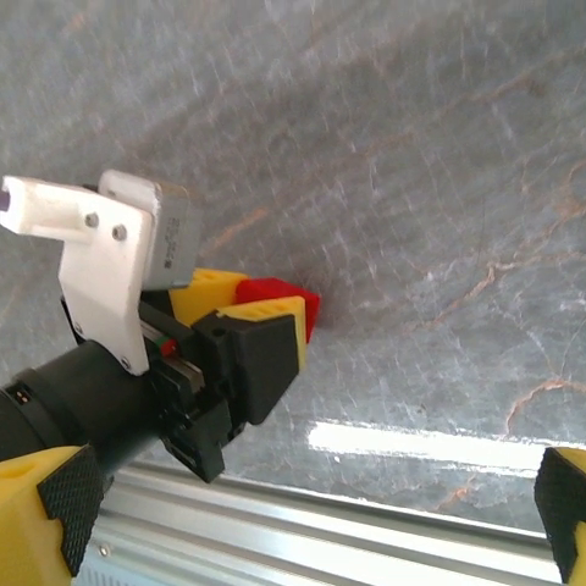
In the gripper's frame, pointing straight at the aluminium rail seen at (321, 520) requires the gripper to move down.
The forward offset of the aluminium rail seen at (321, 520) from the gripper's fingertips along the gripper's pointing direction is 14.9 centimetres.
